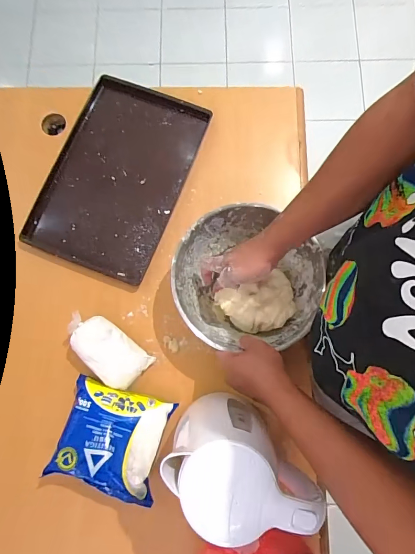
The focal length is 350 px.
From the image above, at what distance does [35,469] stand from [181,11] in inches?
67.26

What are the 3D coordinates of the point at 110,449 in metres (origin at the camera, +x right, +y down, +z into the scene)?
(-0.148, 0.262, 0.527)

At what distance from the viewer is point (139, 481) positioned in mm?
524

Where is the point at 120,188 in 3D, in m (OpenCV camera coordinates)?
(-0.165, -0.169, 0.660)

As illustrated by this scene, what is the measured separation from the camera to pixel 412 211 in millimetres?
282

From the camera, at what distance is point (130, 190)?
2.156 feet

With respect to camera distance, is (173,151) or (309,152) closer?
(173,151)

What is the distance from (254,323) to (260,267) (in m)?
0.109

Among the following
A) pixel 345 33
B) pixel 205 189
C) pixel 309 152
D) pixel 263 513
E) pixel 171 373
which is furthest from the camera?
pixel 345 33

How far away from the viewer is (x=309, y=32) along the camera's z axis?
1.598 m

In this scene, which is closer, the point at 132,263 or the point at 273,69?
the point at 132,263

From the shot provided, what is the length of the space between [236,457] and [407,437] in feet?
0.597

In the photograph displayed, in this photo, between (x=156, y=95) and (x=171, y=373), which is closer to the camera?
(x=171, y=373)

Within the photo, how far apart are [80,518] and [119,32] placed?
1817 mm

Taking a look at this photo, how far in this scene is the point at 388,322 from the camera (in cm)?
28.0

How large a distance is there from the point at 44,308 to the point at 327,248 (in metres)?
0.519

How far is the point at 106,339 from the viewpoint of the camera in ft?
1.852

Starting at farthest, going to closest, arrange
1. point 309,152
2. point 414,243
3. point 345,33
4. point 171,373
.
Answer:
point 345,33
point 309,152
point 171,373
point 414,243

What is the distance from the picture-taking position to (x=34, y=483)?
578 mm

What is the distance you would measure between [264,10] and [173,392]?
5.723 feet

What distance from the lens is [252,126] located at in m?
0.675

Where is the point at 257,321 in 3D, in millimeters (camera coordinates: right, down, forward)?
(79, 70, 545)

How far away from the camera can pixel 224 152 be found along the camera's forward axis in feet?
2.193
